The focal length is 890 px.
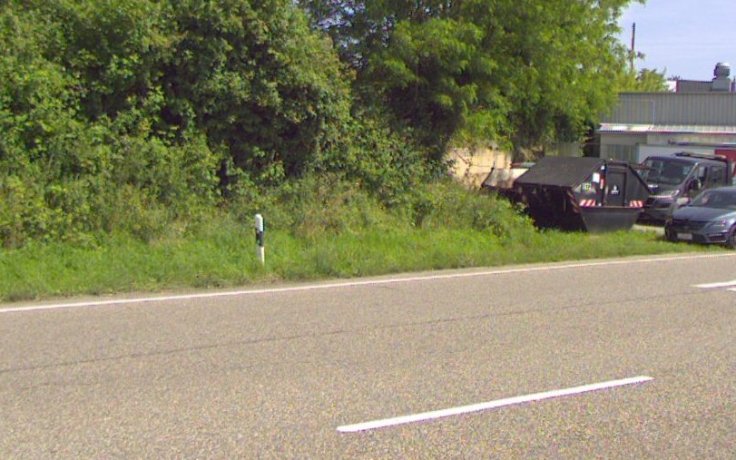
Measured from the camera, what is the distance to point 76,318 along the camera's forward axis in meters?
9.60

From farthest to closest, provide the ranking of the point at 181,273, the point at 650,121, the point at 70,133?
the point at 650,121 > the point at 70,133 > the point at 181,273

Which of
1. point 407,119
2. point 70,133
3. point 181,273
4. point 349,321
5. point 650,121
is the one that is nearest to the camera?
point 349,321

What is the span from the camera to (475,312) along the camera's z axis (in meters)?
10.5

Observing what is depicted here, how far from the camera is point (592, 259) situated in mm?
17572

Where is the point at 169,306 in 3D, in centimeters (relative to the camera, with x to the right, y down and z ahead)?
(-233, 86, 1036)

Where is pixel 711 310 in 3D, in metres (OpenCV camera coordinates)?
(4.04, 0.90, 11.12)

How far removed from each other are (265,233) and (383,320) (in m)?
7.41

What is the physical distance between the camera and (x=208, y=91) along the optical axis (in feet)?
57.9

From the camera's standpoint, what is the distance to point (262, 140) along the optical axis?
19528 millimetres

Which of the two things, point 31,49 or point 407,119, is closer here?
point 31,49

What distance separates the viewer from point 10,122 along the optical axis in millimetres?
14610

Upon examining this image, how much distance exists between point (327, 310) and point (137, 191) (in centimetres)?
706

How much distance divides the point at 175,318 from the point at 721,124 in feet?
128

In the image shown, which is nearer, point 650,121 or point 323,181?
point 323,181

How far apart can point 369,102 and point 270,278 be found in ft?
29.2

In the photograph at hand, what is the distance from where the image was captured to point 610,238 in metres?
22.0

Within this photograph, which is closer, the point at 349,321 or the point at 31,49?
the point at 349,321

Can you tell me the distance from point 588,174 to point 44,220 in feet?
47.2

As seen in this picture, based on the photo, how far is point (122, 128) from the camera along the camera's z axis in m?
16.9

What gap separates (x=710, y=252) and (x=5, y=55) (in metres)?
14.6

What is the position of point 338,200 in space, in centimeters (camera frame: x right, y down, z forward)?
(-65, -61, 1888)

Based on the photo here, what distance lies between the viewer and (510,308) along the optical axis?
1103cm
